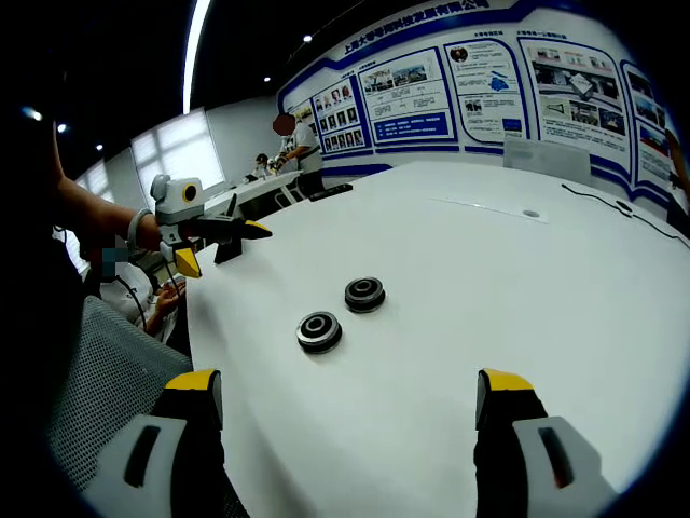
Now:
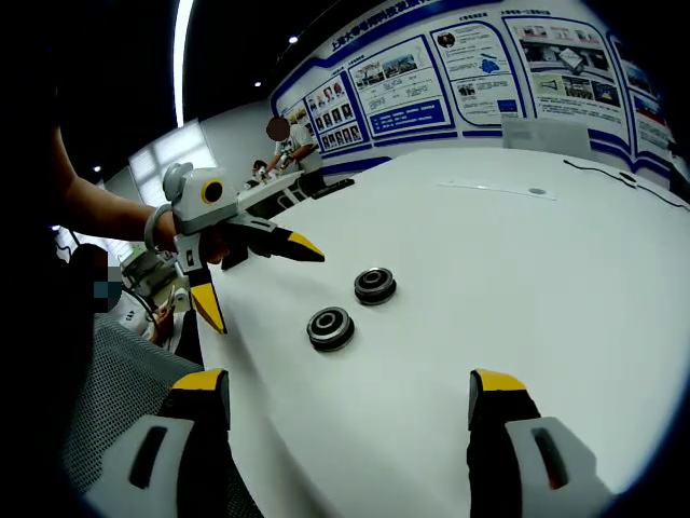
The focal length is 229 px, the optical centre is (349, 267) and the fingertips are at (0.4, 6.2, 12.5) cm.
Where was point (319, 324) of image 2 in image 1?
[308, 327]
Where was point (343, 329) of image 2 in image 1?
[332, 333]
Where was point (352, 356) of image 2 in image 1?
[340, 361]
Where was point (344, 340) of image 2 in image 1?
[332, 344]
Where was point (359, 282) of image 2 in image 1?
[350, 289]
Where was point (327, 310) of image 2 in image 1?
[316, 314]
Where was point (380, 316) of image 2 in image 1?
[369, 324]
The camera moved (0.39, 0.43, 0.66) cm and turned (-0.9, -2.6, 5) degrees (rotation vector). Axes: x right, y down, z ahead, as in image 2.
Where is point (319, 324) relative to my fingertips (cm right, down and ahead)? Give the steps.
Same point in image 1: (308, 327)
Lens distortion: small
Without the rotation = (308, 327) rotated by (0.9, 2.6, -5) degrees = (324, 326)
Shift in x = 324 - 319 = 5 px, too small to triangulate
Estimated depth: about 20.1 cm
Right of the camera: about -2.7 cm
Down from the camera: about 5.2 cm
From the fingertips = (right, down, depth) - fingertips = (-2.7, 5.2, 20.1) - (0.4, 6.2, 12.5) = (-3.1, -1.0, 7.6) cm
Between the fingers? no
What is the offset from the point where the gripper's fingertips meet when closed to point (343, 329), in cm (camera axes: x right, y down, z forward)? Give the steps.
Same point in image 1: (332, 333)
Lens distortion: small
Without the rotation = (332, 333) rotated by (0.9, 2.6, -5) degrees = (348, 330)
Shift in x = 348 - 343 = 5 px, too small to triangulate
Estimated depth: about 19.1 cm
Right of the camera = (x - centre x) * depth / focal length = (343 - 349) * 19.1 / 229 = -0.5 cm
Down from the camera = (y - centre y) * depth / focal length = (329 - 267) * 19.1 / 229 = 5.2 cm
From the fingertips = (right, down, depth) - fingertips = (-0.5, 5.2, 19.1) - (0.4, 6.2, 12.5) = (-0.9, -1.0, 6.6) cm
Between the fingers? no
